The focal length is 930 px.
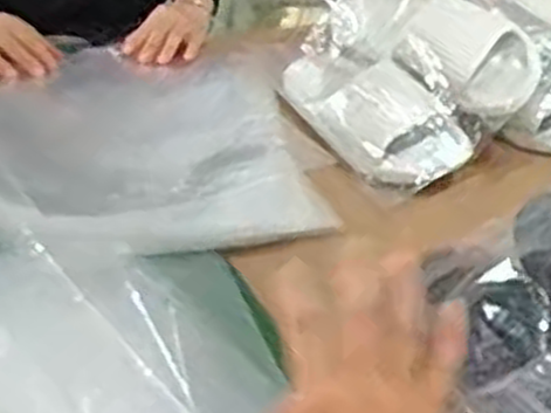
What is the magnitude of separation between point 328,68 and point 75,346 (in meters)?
0.502

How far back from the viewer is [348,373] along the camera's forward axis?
0.434 meters

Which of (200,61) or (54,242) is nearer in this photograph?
(54,242)

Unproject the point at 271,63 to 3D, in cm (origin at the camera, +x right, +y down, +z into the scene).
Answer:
(-0.4, -17.6, 115.8)

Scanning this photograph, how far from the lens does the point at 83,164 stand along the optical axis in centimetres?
94.0

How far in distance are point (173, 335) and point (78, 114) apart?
15.61 inches

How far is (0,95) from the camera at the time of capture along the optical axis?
99.4 cm

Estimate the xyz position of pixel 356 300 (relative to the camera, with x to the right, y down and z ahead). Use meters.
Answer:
(0.040, 0.046, 0.456)

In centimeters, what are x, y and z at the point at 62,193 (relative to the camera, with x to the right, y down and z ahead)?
(-19.3, -1.2, 88.0)

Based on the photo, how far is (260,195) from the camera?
0.869 metres

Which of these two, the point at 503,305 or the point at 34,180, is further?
the point at 34,180

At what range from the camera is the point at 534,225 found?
76.1 cm

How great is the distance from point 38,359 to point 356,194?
0.349 meters

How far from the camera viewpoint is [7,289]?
721mm

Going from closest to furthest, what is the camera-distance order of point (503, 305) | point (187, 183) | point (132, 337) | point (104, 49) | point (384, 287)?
point (384, 287)
point (503, 305)
point (132, 337)
point (187, 183)
point (104, 49)

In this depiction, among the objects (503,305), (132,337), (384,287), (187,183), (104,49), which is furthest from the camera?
(104,49)

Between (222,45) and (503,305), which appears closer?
(503,305)

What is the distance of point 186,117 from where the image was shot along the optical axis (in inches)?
39.66

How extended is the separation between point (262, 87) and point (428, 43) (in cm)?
21.3

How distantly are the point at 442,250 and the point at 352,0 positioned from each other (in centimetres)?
41.7

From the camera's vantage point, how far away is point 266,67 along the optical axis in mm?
1147

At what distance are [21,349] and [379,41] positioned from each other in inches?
20.08

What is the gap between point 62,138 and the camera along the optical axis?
0.976 meters
